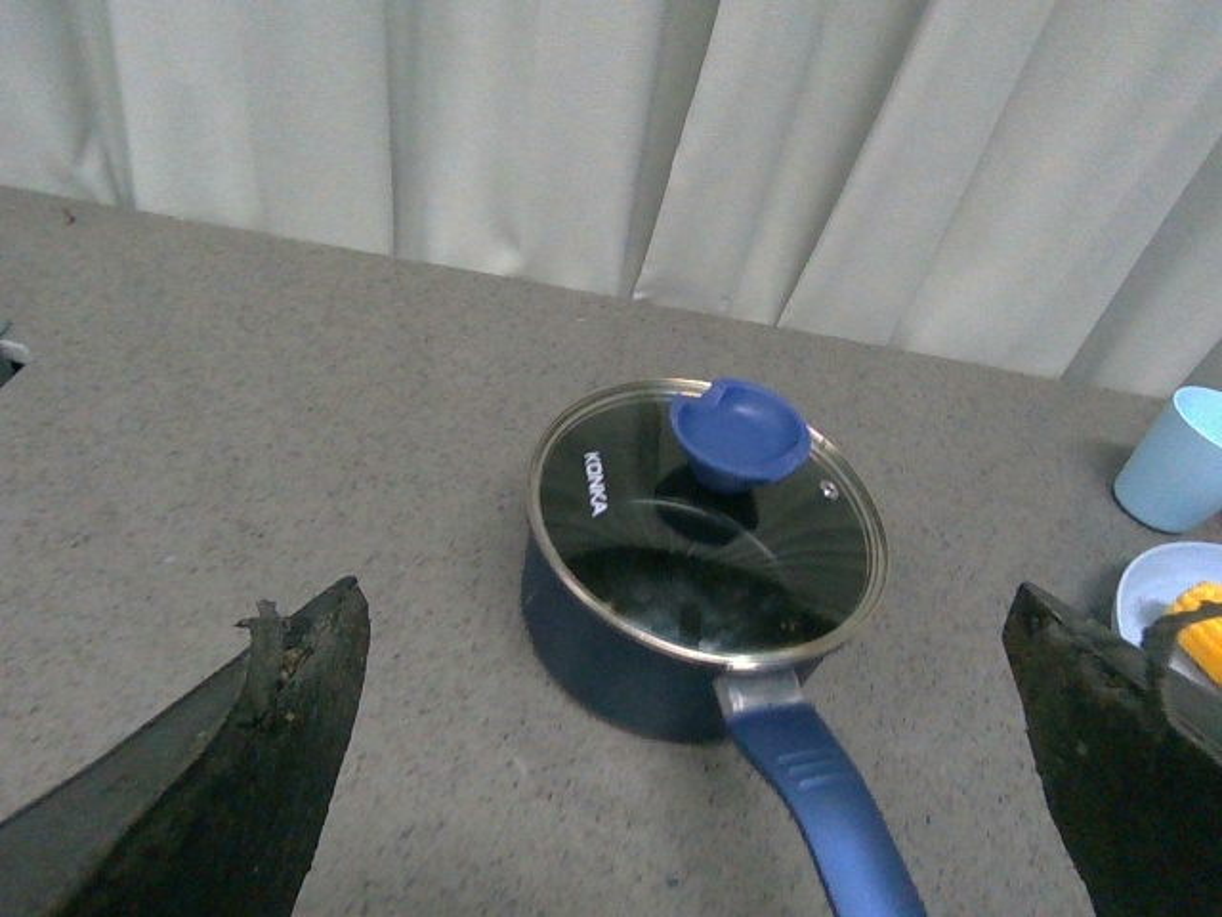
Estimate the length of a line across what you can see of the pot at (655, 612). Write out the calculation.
True span: about 13.5 cm
Opposite edges: (548, 671), (842, 641)
Span in the image = sqrt((842 - 548)^2 + (671 - 641)^2) = 296 px
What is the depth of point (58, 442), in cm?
41.9
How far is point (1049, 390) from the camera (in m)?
0.649
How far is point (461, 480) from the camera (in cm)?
45.0
